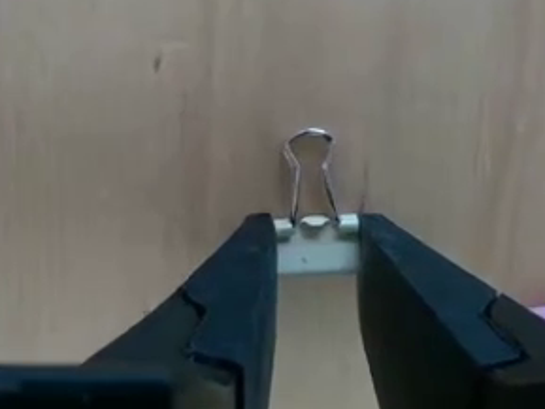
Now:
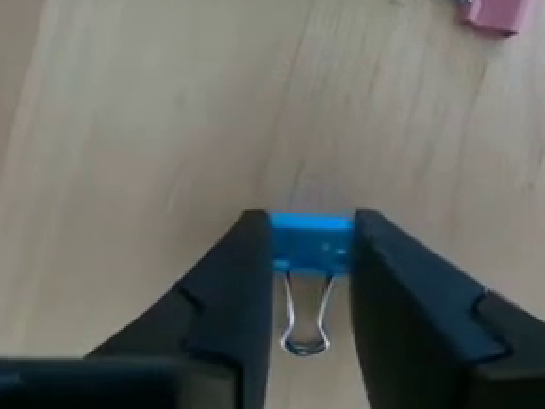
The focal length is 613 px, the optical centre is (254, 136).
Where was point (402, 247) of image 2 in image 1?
on the gripper
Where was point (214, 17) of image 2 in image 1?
out of view
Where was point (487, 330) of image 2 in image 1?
on the gripper
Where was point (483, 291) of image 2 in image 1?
on the gripper
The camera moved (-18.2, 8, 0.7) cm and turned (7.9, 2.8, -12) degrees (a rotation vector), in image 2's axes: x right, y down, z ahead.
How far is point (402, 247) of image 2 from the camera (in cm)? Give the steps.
Match in image 1: it moves with the camera, so can't triangulate
Estimated depth ≈ 8.8 cm
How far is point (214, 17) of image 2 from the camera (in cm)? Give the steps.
Match in image 1: out of view, so can't triangulate
Estimated depth ≈ 10.2 cm
